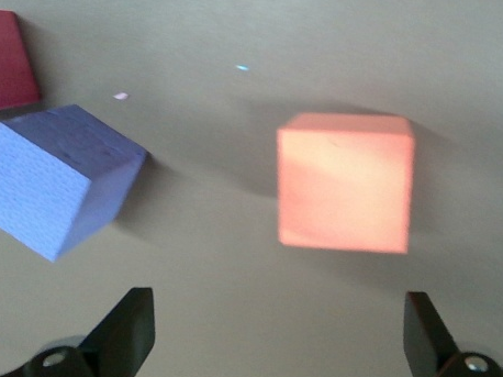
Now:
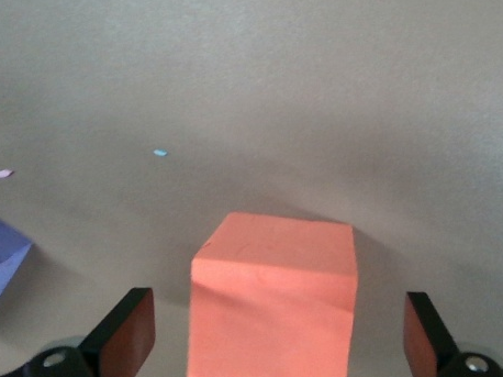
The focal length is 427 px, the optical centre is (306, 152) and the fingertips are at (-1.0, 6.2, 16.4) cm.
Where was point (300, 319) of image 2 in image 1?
[367, 174]
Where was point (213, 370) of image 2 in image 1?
[301, 222]
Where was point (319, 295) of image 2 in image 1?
[382, 152]
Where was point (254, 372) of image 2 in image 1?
[333, 221]
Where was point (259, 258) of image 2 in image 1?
[331, 128]
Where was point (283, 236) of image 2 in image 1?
[349, 120]
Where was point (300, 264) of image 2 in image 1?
[365, 130]
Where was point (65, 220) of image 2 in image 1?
[171, 129]
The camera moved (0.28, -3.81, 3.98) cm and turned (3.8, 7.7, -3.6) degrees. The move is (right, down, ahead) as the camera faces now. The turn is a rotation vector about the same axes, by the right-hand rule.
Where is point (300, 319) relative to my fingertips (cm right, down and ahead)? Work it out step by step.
Match in image 1: (367, 174)
Lens distortion: small
Without the rotation = (367, 174) rotated by (-3.8, -7.7, 3.6) degrees = (307, 204)
Shift in y = 204 - 319 = -115 px
Pixels from centre = 204 - 152 = 52 px
Depth = (focal length * move down - pixels from centre * move ahead) / shift = (427 * (-3.81) - 52 * 3.98) / (-115) = (-1626.87 - 206.96) / (-115) = -1833.83 / (-115) = 15.9 cm
Right of the camera = (x - centre x) * depth / focal length = (300 - 306) * 15.9 / 427 = -0.2 cm
Down from the camera = (y - centre y) * depth / focal length = (319 - 152) * 15.9 / 427 = 6.2 cm
From the fingertips = (right, down, depth) - fingertips = (-0.2, 6.2, 15.9) - (-1.0, 6.2, 16.4) = (0.8, 0.0, -0.5) cm
Between the fingers? yes
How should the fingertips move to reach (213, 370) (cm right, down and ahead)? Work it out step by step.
Match in image 1: (301, 222)
Lens distortion: small
Without the rotation = (301, 222) rotated by (-3.8, -7.7, 3.6) degrees = (237, 250)
Shift in y = 250 - 370 = -120 px
Pixels from centre = 250 - 152 = 98 px
Depth = (focal length * move down - pixels from centre * move ahead) / shift = (427 * (-3.81) - 98 * 3.98) / (-120) = (-1626.87 - 390.04) / (-120) = -2016.91 / (-120) = 16.8 cm
Right of the camera = (x - centre x) * depth / focal length = (213 - 306) * 16.8 / 427 = -3.7 cm
Down from the camera = (y - centre y) * depth / focal length = (370 - 152) * 16.8 / 427 = 8.6 cm
From the fingertips = (right, down, depth) - fingertips = (-3.7, 8.6, 16.8) - (-1.0, 6.2, 16.4) = (-2.7, 2.4, 0.4) cm
Between the fingers? no
